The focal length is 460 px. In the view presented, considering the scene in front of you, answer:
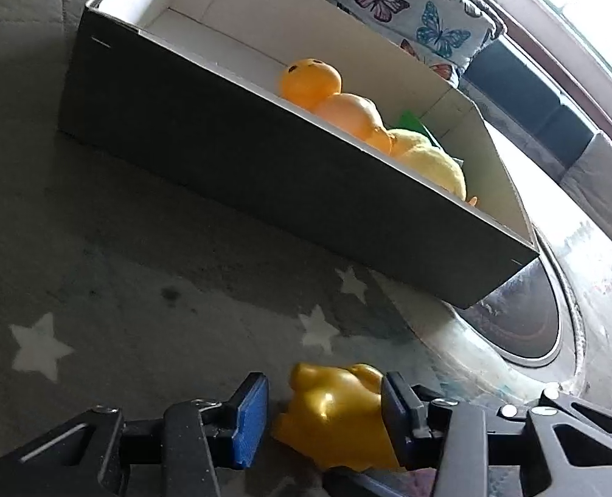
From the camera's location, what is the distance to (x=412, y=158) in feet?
0.892

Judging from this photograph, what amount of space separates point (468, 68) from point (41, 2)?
1.814 metres

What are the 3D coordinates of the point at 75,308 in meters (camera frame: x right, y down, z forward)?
(-0.090, 0.022, 0.159)

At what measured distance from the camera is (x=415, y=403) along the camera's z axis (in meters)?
0.114

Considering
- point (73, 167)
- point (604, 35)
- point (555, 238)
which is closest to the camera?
point (73, 167)

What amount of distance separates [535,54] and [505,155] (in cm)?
184.3

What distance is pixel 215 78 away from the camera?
0.573 feet

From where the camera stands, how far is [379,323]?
0.799 ft

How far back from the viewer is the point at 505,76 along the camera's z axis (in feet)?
5.647

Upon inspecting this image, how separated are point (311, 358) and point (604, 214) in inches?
84.63

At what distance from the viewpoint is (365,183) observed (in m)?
0.213

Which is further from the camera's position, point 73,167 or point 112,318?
point 73,167

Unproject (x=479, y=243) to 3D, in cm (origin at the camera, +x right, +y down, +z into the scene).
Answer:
(9.8, -0.3, 24.2)

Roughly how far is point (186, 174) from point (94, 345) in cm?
9.9

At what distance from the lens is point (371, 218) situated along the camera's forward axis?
232 millimetres

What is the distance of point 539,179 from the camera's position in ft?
2.052

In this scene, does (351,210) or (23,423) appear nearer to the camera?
(23,423)

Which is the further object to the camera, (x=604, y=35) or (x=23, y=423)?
(x=604, y=35)

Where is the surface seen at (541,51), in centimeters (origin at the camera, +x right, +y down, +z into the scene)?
(118.8, -103.3, 194.2)

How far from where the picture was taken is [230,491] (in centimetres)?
14.7

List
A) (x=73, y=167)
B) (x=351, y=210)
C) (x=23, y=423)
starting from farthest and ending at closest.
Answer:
(x=351, y=210) > (x=73, y=167) > (x=23, y=423)

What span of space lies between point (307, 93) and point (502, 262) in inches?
6.29

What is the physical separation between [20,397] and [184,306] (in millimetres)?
79
